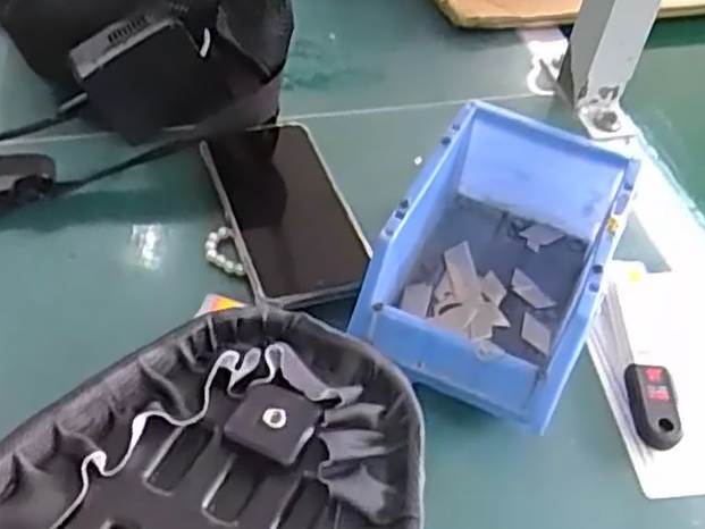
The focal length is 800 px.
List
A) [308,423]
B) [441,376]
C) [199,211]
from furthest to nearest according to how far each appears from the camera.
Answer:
[199,211]
[441,376]
[308,423]

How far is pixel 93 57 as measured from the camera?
52.6 centimetres

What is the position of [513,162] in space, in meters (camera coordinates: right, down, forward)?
(0.109, -0.069, 0.541)

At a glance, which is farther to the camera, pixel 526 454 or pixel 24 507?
pixel 526 454

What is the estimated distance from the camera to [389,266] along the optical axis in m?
0.455

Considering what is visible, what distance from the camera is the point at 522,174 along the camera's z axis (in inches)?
21.55

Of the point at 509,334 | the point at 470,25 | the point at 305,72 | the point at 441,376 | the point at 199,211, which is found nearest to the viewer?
the point at 441,376

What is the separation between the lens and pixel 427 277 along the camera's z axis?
52.0cm

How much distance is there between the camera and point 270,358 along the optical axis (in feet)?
1.189

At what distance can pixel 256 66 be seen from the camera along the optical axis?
0.567 meters

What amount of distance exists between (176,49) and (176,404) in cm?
29.8

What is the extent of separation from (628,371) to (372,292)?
160mm

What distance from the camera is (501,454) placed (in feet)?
1.465

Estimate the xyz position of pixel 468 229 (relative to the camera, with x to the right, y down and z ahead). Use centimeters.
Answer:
(8.0, -2.4, 55.2)

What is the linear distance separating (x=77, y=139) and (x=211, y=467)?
0.332m

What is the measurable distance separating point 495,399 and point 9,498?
0.238 meters

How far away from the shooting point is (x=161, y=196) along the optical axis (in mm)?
544

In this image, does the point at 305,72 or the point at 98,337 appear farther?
the point at 305,72

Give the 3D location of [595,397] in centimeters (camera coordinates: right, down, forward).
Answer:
(14.1, 7.7, 46.3)

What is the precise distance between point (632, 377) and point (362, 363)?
0.617 feet

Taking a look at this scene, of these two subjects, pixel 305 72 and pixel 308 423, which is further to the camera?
pixel 305 72

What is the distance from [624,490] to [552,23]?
1.594 feet

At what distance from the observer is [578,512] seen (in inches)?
16.68
